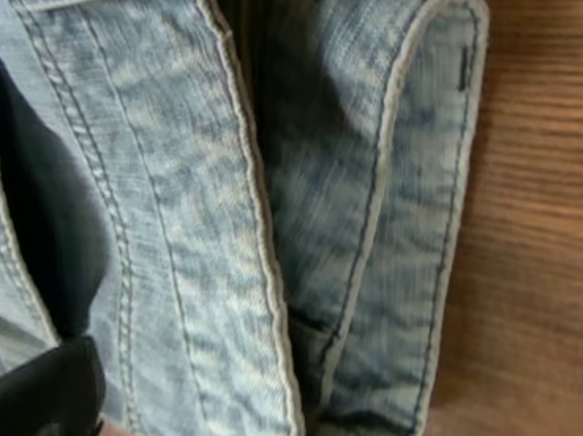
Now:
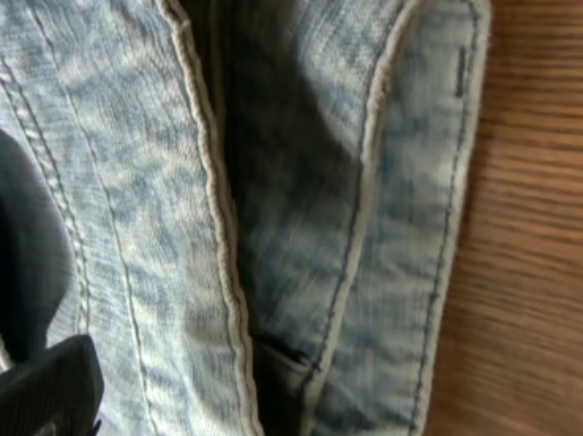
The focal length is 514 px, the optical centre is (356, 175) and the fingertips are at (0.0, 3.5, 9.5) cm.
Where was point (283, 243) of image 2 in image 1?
[305, 222]
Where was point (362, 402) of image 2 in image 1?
[377, 364]
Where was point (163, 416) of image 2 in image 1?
[206, 375]
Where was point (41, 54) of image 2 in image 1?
[92, 59]
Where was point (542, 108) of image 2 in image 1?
[534, 98]
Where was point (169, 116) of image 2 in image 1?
[214, 112]
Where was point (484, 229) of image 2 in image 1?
[485, 207]
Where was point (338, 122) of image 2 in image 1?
[358, 115]
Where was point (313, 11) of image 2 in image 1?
[336, 20]
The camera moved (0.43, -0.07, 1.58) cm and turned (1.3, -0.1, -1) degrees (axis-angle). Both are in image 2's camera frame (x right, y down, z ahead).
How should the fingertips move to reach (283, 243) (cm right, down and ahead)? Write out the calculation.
Same point in image 1: (305, 222)
Lens distortion: small
Corrected for the turn = (305, 222) rotated by (-1.3, 0.1, 1) degrees = (305, 233)
Disparity in x = 305 - 283 = 22 px
Pixels from centre = 305 - 356 = -51 px
Depth = (focal length * move right - pixels from centre * move ahead) / disparity = (514 * 0.43 - (-51) * 1.58) / 22 = (221.02 - (-80.58)) / 22 = 301.6 / 22 = 13.7 cm
Right of the camera = (x - centre x) * depth / focal length = (283 - 356) * 13.7 / 514 = -1.9 cm
Down from the camera = (y - centre y) * depth / focal length = (243 - 175) * 13.7 / 514 = 1.8 cm
From the fingertips = (right, down, depth) - fingertips = (-1.9, 1.8, 13.7) - (0.0, 3.5, 9.5) = (-1.9, -1.7, 4.2) cm
Between the fingers? no
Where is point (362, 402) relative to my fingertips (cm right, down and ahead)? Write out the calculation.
Same point in image 1: (377, 364)
Lens distortion: small
Corrected for the turn = (377, 364) rotated by (-1.3, 0.1, 1) degrees = (375, 378)
Disparity in y = 378 - 402 = -24 px
Pixels from centre = 378 - 175 = 203 px
Depth = (focal length * move down - pixels from centre * move ahead) / disparity = (514 * (-0.07) - 203 * 1.58) / (-24) = (-35.98 - 320.74) / (-24) = -356.72 / (-24) = 14.9 cm
Right of the camera = (x - centre x) * depth / focal length = (362 - 356) * 14.9 / 514 = 0.2 cm
Down from the camera = (y - centre y) * depth / focal length = (402 - 175) * 14.9 / 514 = 6.6 cm
From the fingertips = (right, down, depth) - fingertips = (0.2, 6.6, 14.9) - (0.0, 3.5, 9.5) = (0.2, 3.1, 5.4) cm
Between the fingers? no
